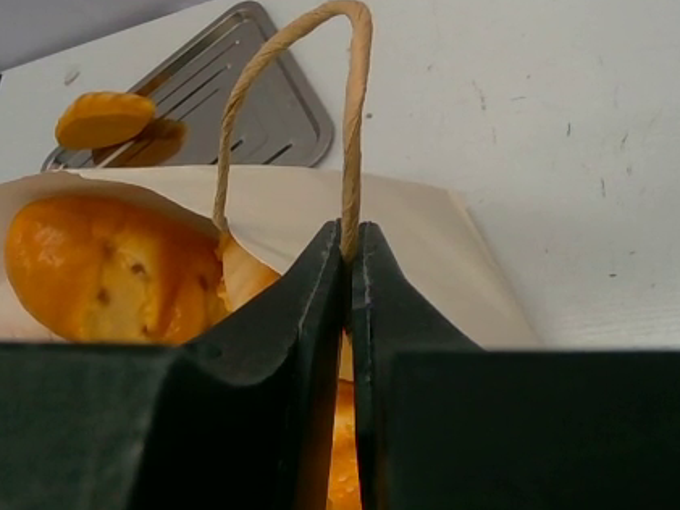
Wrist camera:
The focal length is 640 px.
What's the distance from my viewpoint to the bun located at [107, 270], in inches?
12.5 inches.
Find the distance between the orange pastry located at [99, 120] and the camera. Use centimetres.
69.7 centimetres.
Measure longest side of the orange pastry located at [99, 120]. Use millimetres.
100 millimetres.
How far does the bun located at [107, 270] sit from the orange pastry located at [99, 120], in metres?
0.429 metres.
